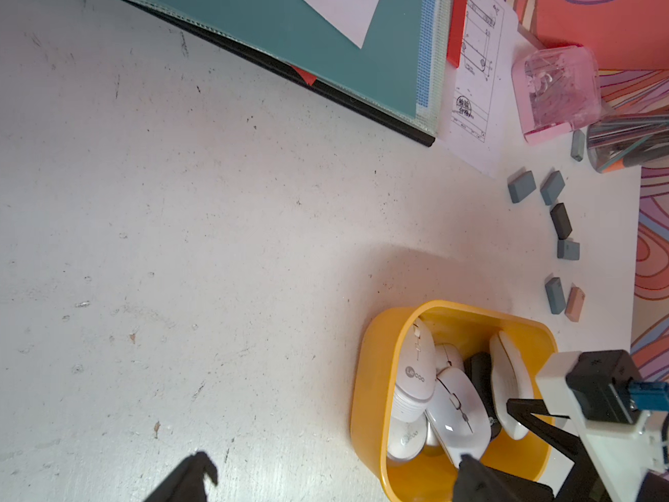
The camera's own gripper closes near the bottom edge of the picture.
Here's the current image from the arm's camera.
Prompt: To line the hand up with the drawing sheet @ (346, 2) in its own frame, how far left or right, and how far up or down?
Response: Right: 0.014 meters, up: 0.151 meters.

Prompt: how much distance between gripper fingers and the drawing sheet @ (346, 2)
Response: Approx. 0.310 meters.

